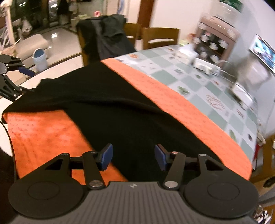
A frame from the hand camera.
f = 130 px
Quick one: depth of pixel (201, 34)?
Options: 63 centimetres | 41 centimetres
63 centimetres

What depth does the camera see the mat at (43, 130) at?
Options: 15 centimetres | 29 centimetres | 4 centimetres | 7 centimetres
29 centimetres

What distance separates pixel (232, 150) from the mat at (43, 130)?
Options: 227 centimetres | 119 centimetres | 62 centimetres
62 centimetres

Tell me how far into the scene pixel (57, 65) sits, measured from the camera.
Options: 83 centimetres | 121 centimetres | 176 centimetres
176 centimetres

